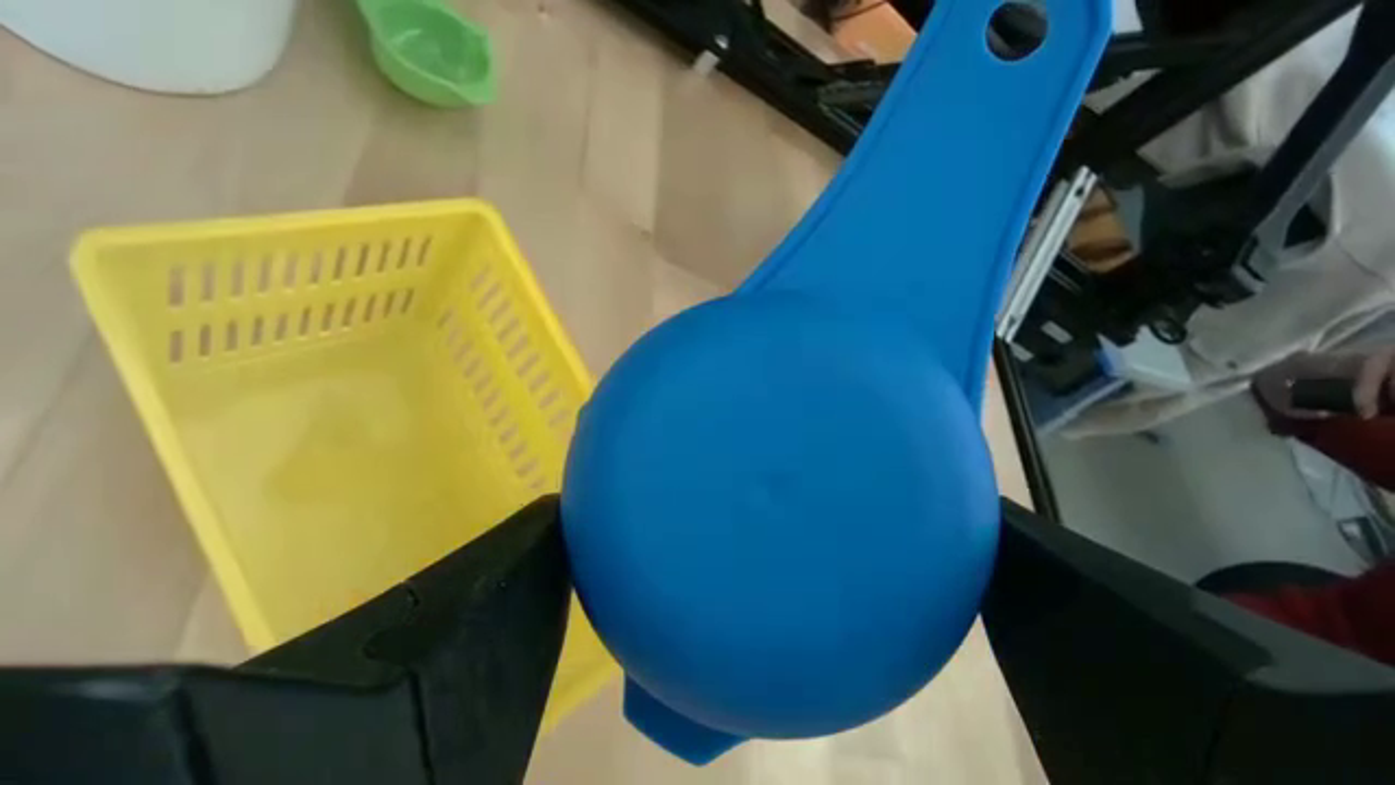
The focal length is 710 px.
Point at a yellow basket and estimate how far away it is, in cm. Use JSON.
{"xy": [341, 347], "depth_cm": 23.9}
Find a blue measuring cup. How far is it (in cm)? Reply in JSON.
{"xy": [781, 491], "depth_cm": 8.4}
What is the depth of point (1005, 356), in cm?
58.0
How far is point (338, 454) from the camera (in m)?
0.225
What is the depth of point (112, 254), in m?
0.159
